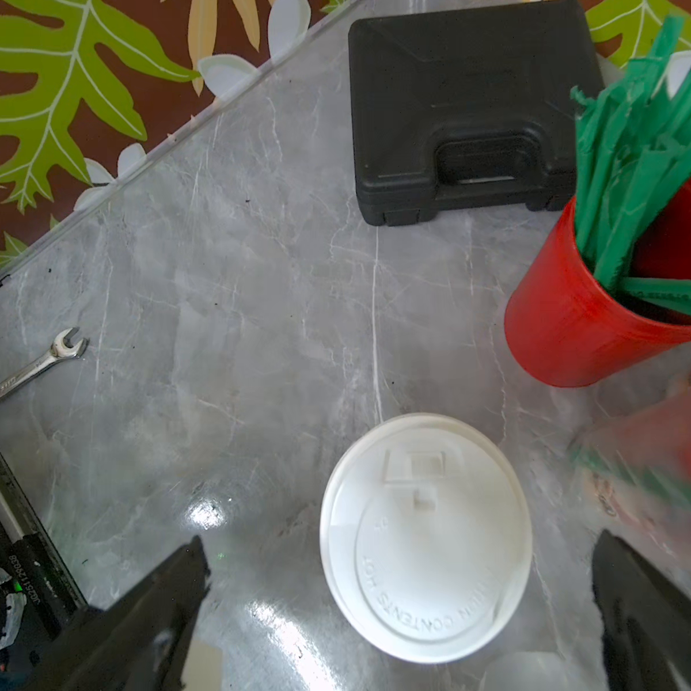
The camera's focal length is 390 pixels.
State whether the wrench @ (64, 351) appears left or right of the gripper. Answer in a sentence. To bring the tool in line with the wrench @ (64, 351), nudge it left.
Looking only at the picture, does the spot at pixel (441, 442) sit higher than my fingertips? Yes.
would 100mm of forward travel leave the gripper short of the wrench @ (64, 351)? Yes
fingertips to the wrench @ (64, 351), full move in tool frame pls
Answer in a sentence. The fingertips will meet the wrench @ (64, 351) after a gripper-frame move of 309mm to the left, 80mm down and 258mm forward.
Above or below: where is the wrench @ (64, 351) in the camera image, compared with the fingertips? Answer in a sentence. The wrench @ (64, 351) appears above the fingertips in the camera image.
